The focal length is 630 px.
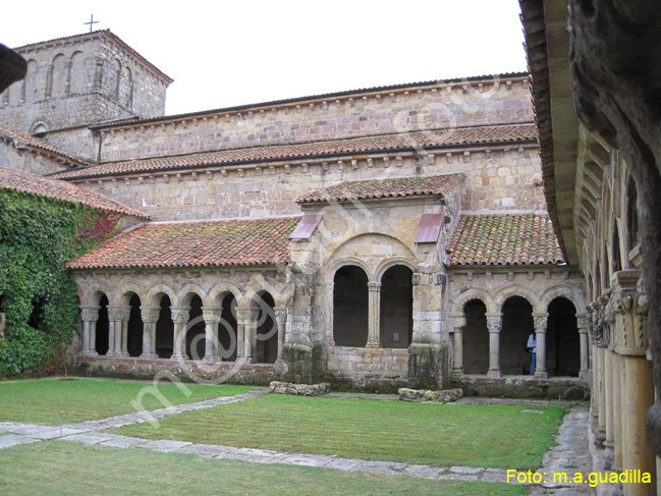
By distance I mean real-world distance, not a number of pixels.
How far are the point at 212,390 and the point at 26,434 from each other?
20.0ft

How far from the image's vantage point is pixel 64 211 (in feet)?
61.0

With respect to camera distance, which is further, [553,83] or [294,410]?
[294,410]

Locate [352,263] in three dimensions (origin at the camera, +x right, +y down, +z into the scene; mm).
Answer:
(562, 383, 15735)

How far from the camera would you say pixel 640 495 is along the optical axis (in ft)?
13.1

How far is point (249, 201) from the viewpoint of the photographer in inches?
795

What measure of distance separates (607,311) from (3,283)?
15.6 metres

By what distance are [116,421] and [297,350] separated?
5.13 metres

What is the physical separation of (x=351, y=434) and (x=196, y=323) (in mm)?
12320

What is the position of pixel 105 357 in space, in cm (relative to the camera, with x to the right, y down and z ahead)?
(-654, 320, 1821)

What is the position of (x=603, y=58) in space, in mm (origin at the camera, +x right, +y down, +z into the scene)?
(778, -540, 1789)

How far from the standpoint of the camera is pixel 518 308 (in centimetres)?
1838

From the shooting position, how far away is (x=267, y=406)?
1237 cm

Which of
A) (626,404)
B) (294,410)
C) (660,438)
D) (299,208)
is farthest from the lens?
(299,208)

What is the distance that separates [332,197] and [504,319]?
6.79m

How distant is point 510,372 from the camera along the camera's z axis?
1810 cm

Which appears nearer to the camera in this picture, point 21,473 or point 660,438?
point 660,438

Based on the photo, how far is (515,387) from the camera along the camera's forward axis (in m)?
14.3

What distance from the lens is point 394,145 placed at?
18595 millimetres

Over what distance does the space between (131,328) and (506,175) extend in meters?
13.7

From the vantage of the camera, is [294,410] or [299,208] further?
[299,208]

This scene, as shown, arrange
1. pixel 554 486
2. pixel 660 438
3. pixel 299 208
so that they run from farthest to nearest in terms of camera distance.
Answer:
pixel 299 208, pixel 554 486, pixel 660 438

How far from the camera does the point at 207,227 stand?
792 inches
